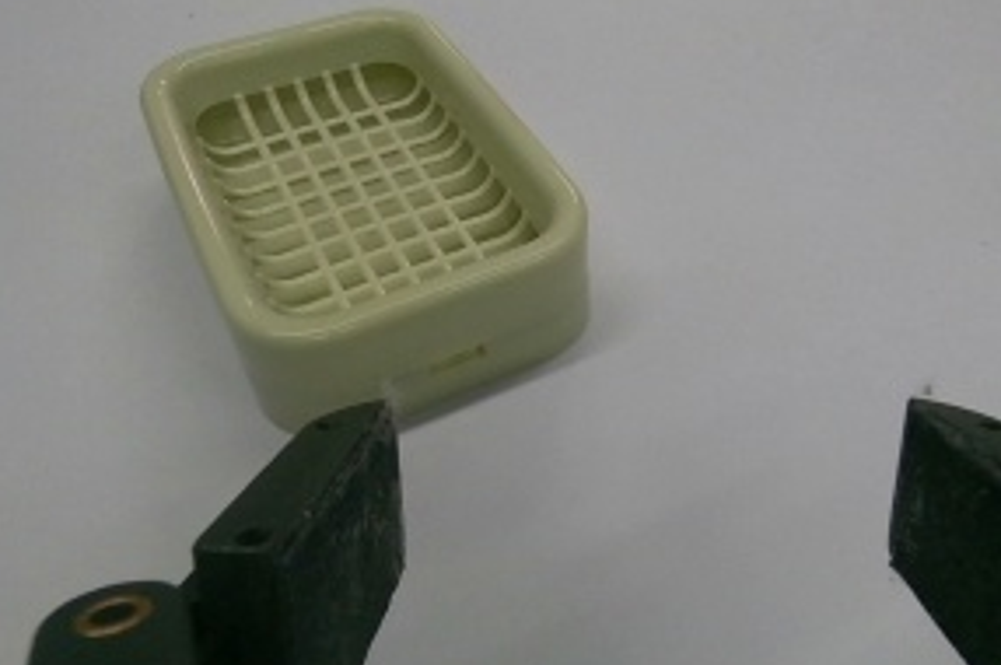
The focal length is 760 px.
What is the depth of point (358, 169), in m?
0.208
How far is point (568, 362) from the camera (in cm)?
19.0
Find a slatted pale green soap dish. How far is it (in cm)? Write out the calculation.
Location: (383, 208)
Opposite edges: (208, 270), (532, 138)
Apparent size = √((532 − 208)² + (270 − 138)²) = 350 px
True size ≈ 8.3 cm
Distance = focal length × true size / apparent size = 760 × 8.3 / 350 = 18.0 cm
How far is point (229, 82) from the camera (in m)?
0.215
